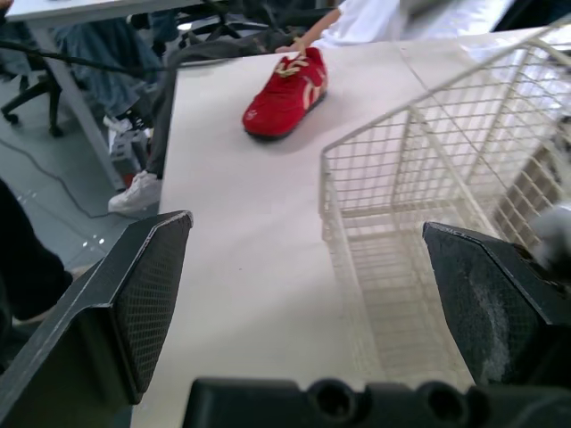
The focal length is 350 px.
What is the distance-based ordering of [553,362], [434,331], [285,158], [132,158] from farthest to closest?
[132,158] → [285,158] → [434,331] → [553,362]

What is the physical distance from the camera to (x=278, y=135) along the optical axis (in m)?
0.444

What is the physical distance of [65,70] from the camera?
1.080 metres

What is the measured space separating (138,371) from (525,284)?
0.247 ft

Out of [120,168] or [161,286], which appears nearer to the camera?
[161,286]

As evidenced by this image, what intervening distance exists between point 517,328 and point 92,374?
3.01 inches

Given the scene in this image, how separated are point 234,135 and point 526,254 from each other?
41.7 cm

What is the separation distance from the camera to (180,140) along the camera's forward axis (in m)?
0.462

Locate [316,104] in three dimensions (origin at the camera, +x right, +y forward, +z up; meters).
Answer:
(0.045, 0.485, 0.147)

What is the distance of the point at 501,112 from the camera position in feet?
0.880

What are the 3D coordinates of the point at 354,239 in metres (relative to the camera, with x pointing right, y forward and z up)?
(0.066, 0.328, -0.027)

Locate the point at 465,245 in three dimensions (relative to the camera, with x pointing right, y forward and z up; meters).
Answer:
(0.042, 0.080, -0.008)

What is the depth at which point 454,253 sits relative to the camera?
85 mm

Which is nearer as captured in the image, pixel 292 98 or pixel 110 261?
pixel 110 261

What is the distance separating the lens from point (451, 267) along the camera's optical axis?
0.086 metres

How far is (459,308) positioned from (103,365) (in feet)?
0.251

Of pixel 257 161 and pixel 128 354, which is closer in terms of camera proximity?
pixel 128 354

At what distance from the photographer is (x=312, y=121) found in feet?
1.511

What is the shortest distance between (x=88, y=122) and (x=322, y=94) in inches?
39.91

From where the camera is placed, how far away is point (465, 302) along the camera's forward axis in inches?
3.11

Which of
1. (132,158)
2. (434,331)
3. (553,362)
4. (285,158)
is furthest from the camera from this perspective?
(132,158)

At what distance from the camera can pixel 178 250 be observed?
91mm

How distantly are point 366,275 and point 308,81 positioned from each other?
0.280 meters
